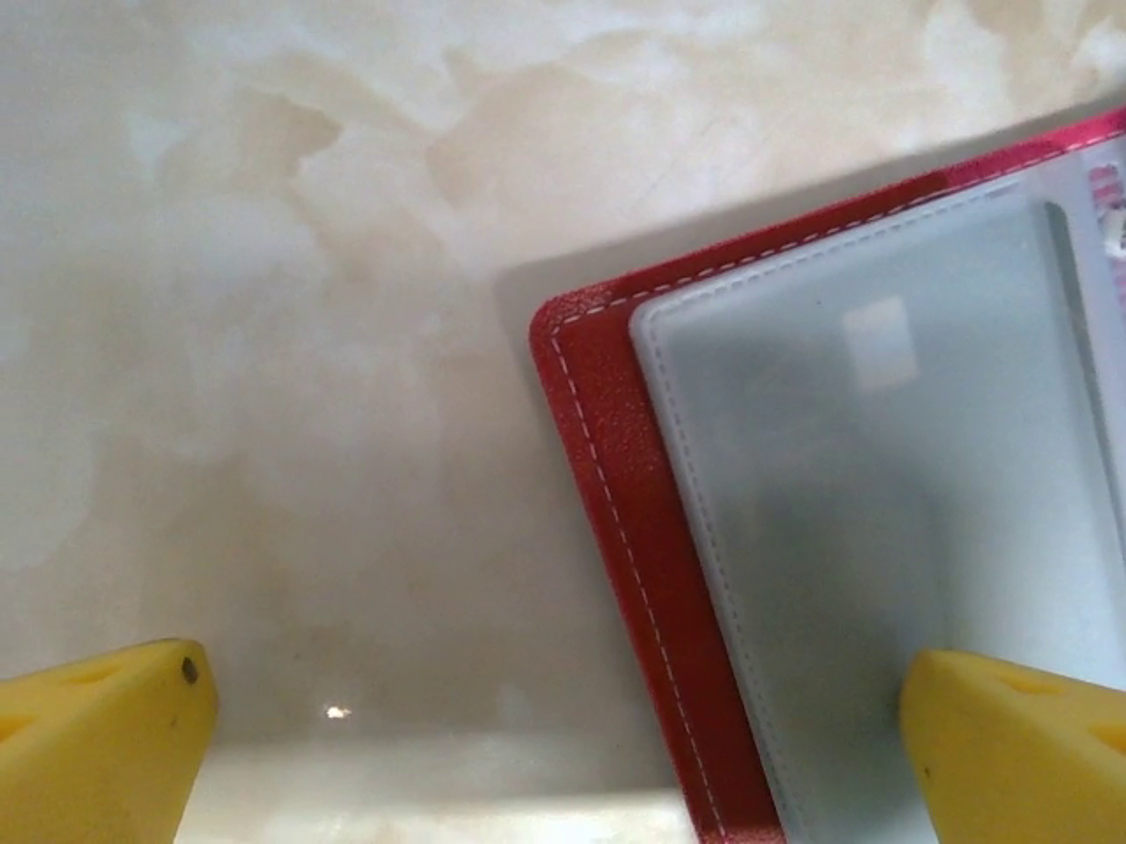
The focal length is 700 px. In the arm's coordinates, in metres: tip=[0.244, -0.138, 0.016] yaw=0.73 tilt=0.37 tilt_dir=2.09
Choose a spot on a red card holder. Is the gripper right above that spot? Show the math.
Red card holder: at (588, 368)
Spot straight below the gripper: (553, 661)
Error right in the image ≈ 0.004 m
Error up in the image ≈ 0.042 m
Image right, in the arm's axes = (cos(yaw), sin(yaw)) = (cos(0.73), sin(0.73)) = (0.745, 0.667)
Image up, in the arm's axes = (-sin(yaw), cos(yaw)) = (-0.667, 0.745)
Move = error right · image right + error up · image up = 0.004 · (0.745, 0.667) + 0.042 · (-0.667, 0.745) = (-0.025, 0.034) m
Goal = tip + move = (0.244, -0.138) + (-0.025, 0.034) = (0.219, -0.104) m
Length of the move = √((-0.025)² + 0.034²) = 0.042 m
Lined up (within 0.02 m)? 0.042 ≥ 0.02, so no
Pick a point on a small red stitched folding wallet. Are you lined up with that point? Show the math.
Small red stitched folding wallet: at (841, 421)
Spot straight below the gripper: (553, 661)
Error right in the image ≈ 0.038 m
Error up in the image ≈ 0.035 m
Image right, in the arm's axes = (cos(yaw), sin(yaw)) = (cos(0.73), sin(0.73)) = (0.745, 0.667)
Image up, in the arm's axes = (-sin(yaw), cos(yaw)) = (-0.667, 0.745)
Move = error right · image right + error up · image up = 0.038 · (0.745, 0.667) + 0.035 · (-0.667, 0.745) = (0.005, 0.051) m
Goal = tip + move = (0.244, -0.138) + (0.005, 0.051) = (0.249, -0.087) m
Length of the move = √(0.005² + 0.051²) = 0.051 m
Lined up (within 0.02 m)? 0.051 ≥ 0.02, so no
